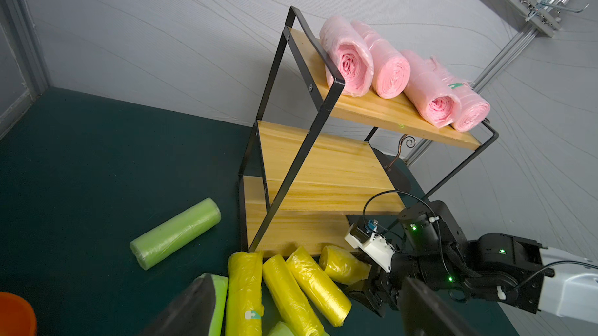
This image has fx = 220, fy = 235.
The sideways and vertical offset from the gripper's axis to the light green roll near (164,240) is 23.3 centimeters left and 17.1 centimeters down.
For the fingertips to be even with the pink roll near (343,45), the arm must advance 18.3 centimeters.
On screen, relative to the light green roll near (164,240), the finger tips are lower.
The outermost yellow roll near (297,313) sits 30.8 centimeters from the gripper's fingertips.
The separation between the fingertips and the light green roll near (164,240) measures 35.5 centimeters.
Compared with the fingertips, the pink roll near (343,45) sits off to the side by 3.4 centimeters right.
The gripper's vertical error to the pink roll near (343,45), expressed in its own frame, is 9.1 centimeters up.
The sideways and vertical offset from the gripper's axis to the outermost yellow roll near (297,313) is 1.8 centimeters left and 26.7 centimeters down.
